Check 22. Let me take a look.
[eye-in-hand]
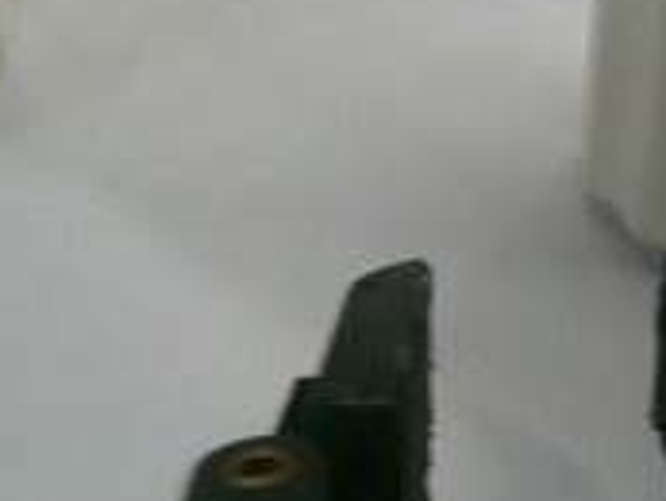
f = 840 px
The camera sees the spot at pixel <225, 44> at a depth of 8.7 inches.
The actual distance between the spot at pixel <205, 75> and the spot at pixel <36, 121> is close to 1.7 inches.
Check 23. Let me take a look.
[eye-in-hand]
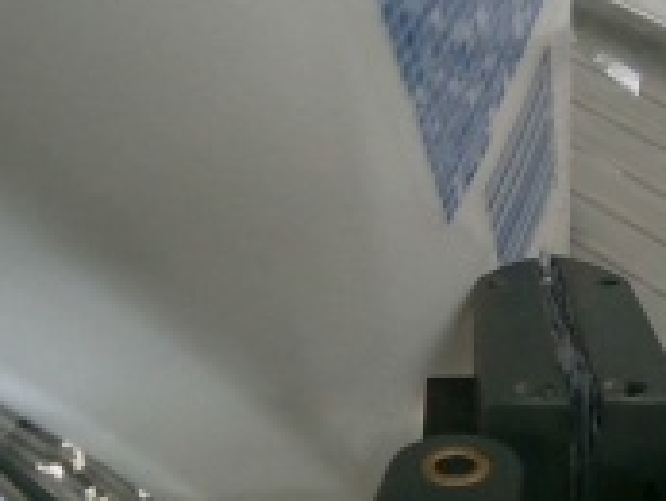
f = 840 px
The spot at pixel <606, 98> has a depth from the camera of 7.3 inches.
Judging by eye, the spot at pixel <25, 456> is 7.1 inches from the camera.
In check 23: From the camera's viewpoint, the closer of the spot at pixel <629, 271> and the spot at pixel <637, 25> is the spot at pixel <629, 271>.
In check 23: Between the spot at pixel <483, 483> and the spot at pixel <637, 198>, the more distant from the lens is the spot at pixel <637, 198>.
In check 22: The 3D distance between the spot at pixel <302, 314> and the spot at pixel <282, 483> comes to 4.1 inches.
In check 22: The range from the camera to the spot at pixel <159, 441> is 6.5 inches.
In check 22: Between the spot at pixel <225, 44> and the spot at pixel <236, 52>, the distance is 0.2 inches.
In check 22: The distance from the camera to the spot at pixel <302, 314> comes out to 6.7 inches.
